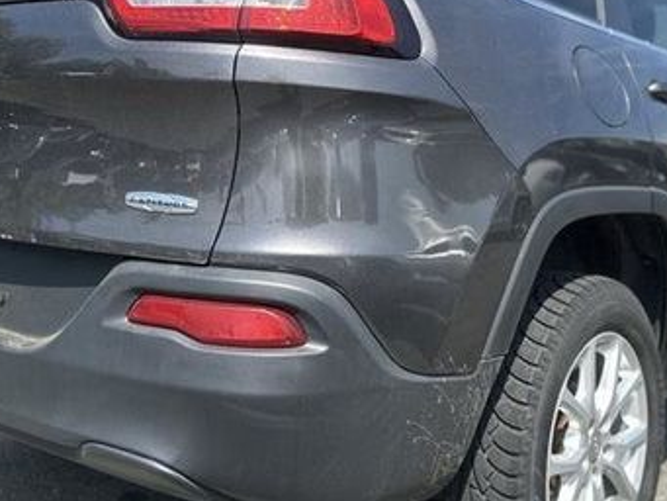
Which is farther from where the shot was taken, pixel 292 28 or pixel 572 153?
pixel 572 153

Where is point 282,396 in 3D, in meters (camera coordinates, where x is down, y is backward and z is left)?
(0.28, -2.03, 0.10)

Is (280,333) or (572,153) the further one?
(572,153)

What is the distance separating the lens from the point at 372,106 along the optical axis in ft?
6.81

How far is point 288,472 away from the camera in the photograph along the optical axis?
6.84ft

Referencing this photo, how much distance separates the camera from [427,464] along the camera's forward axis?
7.33 ft

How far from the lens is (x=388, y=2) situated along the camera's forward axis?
213 centimetres

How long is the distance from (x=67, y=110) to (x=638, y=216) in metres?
1.62

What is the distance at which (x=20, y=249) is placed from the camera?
95.8 inches

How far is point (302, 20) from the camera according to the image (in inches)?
81.2

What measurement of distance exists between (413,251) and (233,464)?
551 millimetres

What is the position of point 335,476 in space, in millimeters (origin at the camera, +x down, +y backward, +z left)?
(453, -2124, -5)

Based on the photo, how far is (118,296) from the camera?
217 cm

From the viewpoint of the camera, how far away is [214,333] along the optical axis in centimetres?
205

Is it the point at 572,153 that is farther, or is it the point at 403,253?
the point at 572,153

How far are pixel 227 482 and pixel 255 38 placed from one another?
2.89ft

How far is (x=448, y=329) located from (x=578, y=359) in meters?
0.53

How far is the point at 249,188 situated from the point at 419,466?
2.27 feet

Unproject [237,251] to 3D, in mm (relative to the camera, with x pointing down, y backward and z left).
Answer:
(1, -2054, 187)

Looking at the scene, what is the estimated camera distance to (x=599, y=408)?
2.66m

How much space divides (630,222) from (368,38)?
1258 millimetres
